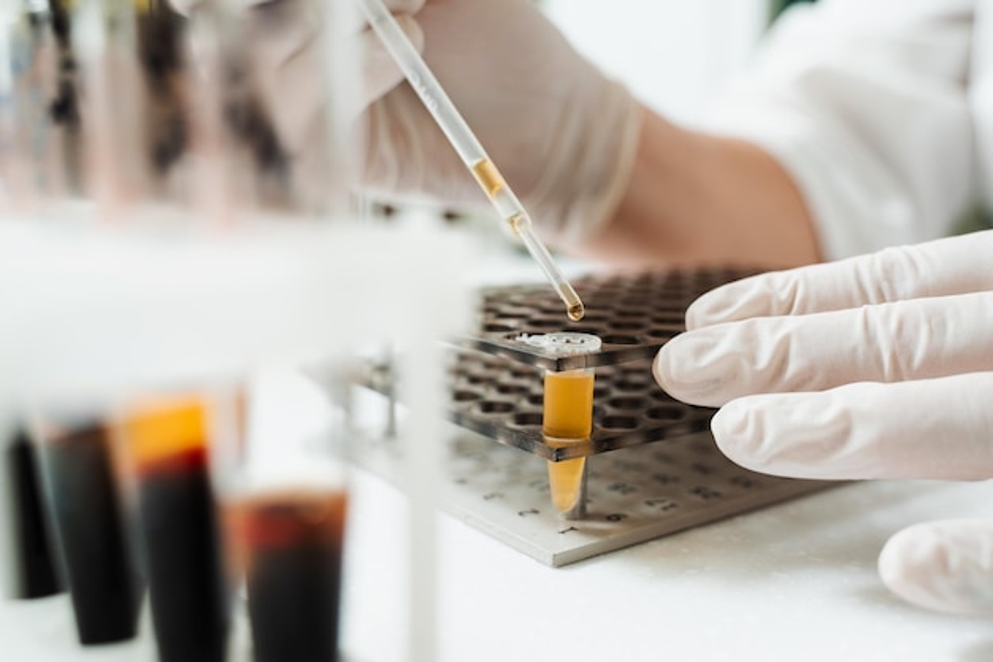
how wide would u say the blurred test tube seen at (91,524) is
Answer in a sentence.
The blurred test tube seen at (91,524) is approximately 1.4 cm in width.
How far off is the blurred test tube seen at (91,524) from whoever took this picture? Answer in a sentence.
The depth of the blurred test tube seen at (91,524) is 23.5 cm.
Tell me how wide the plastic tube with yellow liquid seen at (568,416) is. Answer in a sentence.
The width across the plastic tube with yellow liquid seen at (568,416) works out to 1.1 cm.
